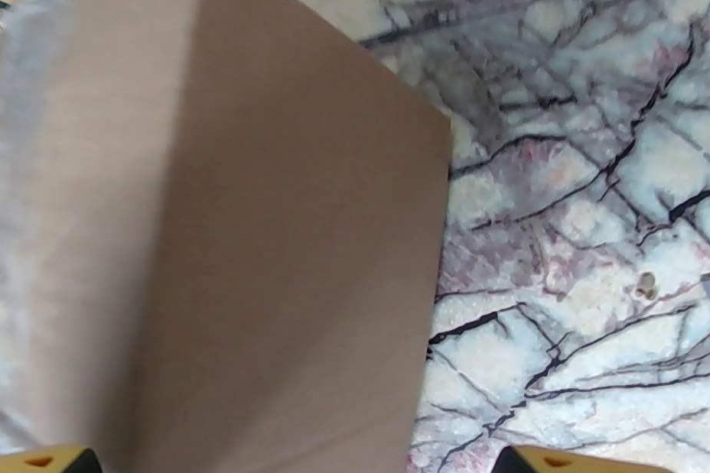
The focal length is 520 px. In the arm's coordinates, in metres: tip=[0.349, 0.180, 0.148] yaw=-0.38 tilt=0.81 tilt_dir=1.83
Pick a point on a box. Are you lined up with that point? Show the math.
Box: at (204, 245)
Spot straight below the gripper: (483, 328)
Gap right in the picture ≈ -0.028 m
Gap up in the picture ≈ 0.038 m
Picture right, in the arm's axes = (cos(yaw), sin(yaw)) = (cos(-0.38), sin(-0.38)) = (0.929, -0.371)
Picture up, in the arm's axes = (-sin(yaw), cos(yaw)) = (0.371, 0.929)
Move = gap right × picture right + gap up × picture up = -0.028 × (0.929, -0.371) + 0.038 × (0.371, 0.929) = (-0.012, 0.046) m
Target = tip + move = (0.349, 0.180) + (-0.012, 0.046) = (0.337, 0.226) m
Length of the move = √((-0.012)² + 0.046²) = 0.048 m
Lined up (within 0.02 m)? 0.048 ≥ 0.02, so no
